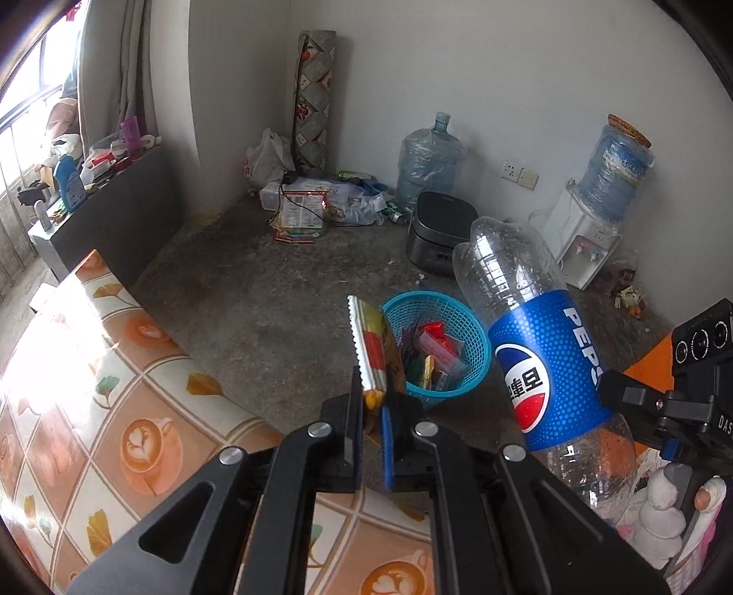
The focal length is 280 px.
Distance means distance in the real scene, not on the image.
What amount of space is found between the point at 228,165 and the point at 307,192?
0.40 meters

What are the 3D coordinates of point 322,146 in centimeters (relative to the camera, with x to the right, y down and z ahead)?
(-21.5, -78.9, 120.4)

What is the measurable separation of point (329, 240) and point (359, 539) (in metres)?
1.01

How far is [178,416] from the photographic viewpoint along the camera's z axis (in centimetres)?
16.6

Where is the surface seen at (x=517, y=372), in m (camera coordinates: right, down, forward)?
(0.083, 0.036, 0.136)

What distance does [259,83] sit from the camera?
0.90 meters

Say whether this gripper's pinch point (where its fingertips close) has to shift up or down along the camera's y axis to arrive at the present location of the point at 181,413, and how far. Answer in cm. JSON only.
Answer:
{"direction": "down", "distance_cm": 4.5}

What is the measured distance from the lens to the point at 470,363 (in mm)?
614

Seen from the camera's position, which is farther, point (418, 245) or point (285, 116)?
point (285, 116)

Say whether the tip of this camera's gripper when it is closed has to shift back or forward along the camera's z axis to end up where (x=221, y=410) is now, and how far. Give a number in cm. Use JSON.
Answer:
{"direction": "forward", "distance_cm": 5.8}

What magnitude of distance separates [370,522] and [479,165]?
136.3 centimetres

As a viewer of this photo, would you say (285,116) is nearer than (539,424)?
No

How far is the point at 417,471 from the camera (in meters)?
0.07

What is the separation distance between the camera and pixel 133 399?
16.2cm

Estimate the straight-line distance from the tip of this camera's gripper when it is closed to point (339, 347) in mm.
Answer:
649

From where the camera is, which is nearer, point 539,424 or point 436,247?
point 539,424

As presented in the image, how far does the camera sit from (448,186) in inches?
41.35

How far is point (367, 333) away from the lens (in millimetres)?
110

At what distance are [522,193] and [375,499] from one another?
4.568 ft

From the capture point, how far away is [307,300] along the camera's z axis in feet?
2.81

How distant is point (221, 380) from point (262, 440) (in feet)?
1.89

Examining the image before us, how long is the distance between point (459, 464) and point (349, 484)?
30 mm

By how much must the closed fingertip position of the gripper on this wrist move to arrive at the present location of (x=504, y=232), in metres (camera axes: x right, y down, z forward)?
(0.086, -0.082, 0.026)

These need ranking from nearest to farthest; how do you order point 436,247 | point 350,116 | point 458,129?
point 436,247 → point 458,129 → point 350,116

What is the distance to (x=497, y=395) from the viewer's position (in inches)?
28.56

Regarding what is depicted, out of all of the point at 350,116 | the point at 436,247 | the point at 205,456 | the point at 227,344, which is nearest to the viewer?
the point at 205,456

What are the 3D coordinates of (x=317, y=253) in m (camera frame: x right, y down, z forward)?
(-0.177, -0.195, 0.995)
